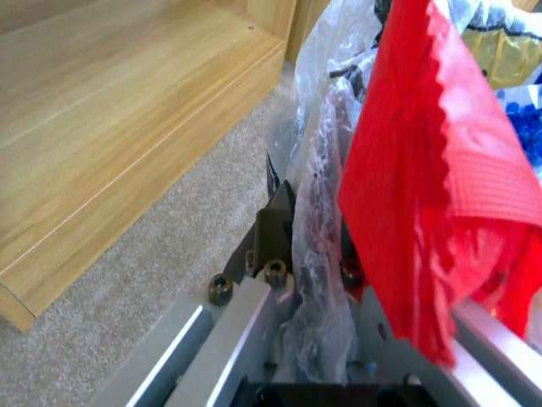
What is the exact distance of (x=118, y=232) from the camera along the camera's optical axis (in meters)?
0.39

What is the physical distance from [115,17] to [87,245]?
1.112 ft

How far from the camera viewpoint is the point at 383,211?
0.08 meters

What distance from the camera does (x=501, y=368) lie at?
0.206 feet

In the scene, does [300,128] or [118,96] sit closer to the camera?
[300,128]

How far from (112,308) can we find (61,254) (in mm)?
77

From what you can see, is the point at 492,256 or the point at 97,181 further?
the point at 97,181

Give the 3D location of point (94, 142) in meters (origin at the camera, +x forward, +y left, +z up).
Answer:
(0.362, 0.235, 0.063)

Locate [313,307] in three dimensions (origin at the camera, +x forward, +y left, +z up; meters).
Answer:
(0.104, -0.016, -0.029)

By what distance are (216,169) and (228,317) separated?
441 mm

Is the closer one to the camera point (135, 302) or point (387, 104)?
point (387, 104)

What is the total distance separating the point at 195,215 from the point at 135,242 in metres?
0.09

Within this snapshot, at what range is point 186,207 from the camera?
45.2 cm

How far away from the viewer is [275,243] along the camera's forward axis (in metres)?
0.11

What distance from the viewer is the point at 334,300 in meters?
0.10

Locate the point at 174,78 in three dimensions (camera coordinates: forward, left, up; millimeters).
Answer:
(457, 162, 159)

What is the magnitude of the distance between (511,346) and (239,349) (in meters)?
0.07

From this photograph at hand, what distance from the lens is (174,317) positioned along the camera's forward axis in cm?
7.8

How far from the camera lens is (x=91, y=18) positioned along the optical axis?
1.591 ft

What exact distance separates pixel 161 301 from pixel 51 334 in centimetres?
12.5

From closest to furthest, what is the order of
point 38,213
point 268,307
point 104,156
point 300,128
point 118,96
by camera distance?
1. point 268,307
2. point 300,128
3. point 38,213
4. point 104,156
5. point 118,96

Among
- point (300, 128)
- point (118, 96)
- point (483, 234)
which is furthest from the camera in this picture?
point (118, 96)

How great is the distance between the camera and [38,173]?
322 mm
